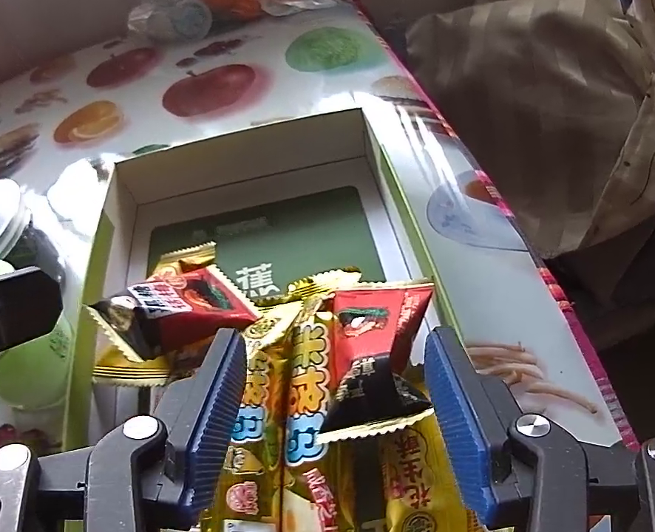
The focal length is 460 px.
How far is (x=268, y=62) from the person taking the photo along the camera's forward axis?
0.364 m

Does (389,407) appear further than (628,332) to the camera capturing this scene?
No

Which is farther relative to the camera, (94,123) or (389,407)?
(94,123)

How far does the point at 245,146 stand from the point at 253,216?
0.129ft

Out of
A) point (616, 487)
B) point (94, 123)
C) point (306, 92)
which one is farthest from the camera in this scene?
point (94, 123)

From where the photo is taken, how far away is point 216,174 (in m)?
0.253

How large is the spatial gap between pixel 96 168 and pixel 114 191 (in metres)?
0.100

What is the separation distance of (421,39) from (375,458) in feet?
1.836

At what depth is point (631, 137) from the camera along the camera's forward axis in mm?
405

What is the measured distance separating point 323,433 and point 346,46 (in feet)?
1.085

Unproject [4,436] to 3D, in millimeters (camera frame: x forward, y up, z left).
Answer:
(177, -91, 163)

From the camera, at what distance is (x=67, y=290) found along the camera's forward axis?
232 millimetres

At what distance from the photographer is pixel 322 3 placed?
37.9cm

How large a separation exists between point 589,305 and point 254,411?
53.5 cm

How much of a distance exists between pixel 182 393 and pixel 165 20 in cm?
45.9

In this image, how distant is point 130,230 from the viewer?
0.241m

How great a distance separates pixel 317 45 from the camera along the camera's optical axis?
1.218 ft

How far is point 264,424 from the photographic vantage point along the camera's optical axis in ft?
0.477

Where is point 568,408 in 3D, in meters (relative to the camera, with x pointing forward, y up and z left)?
(0.157, -0.059, -0.095)

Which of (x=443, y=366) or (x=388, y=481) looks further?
(x=388, y=481)

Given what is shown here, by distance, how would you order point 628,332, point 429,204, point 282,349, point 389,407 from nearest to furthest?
point 389,407 → point 282,349 → point 429,204 → point 628,332

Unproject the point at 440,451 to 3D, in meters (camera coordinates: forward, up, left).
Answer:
(0.138, -0.061, -0.036)

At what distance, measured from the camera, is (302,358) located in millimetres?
164
